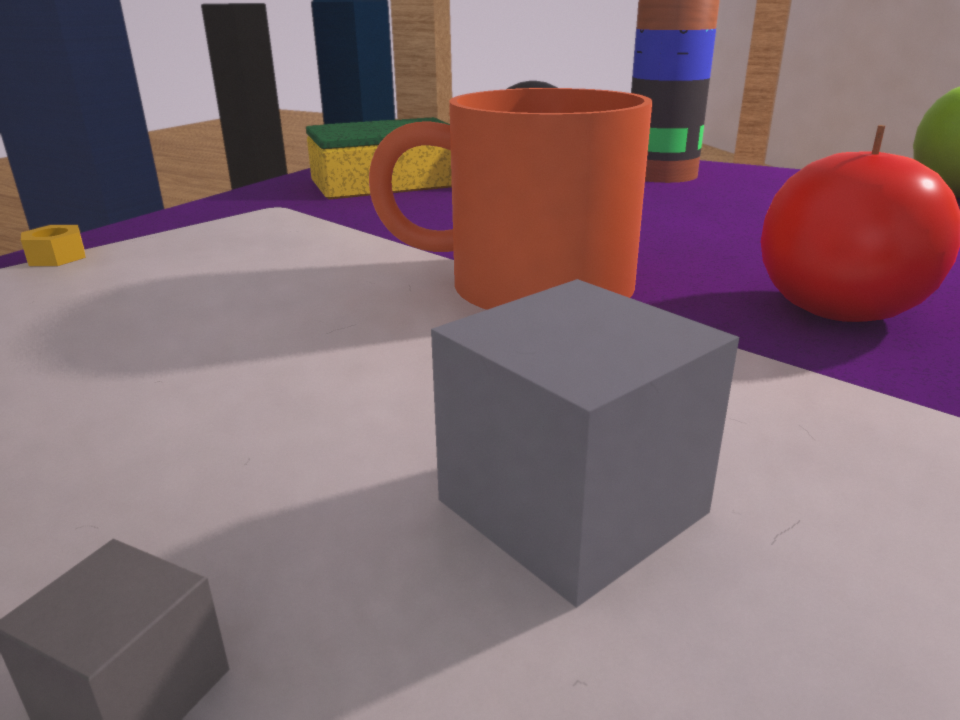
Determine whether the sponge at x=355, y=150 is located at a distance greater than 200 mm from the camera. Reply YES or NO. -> YES
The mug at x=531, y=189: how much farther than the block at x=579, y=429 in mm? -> Depth difference is 135 mm.
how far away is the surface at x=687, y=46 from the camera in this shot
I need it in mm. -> The surface at x=687, y=46 sits about 464 mm away.
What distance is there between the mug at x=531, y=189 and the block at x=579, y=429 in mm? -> Somewhere around 155 mm.
